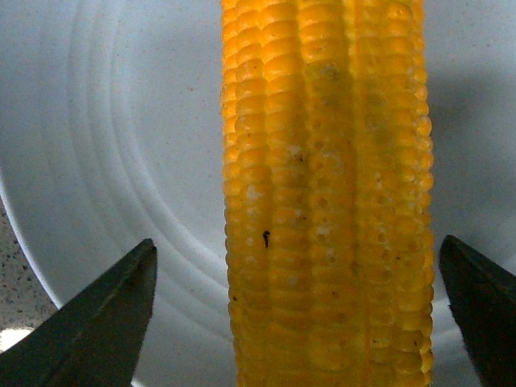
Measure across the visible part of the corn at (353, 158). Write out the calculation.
Physical size ≈ 4.6 cm
Edge pixels: (223, 158), (432, 158)
Size in the image = 432 - 223 = 209 px
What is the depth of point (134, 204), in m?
0.137
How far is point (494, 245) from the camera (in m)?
0.115
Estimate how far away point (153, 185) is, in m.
0.138
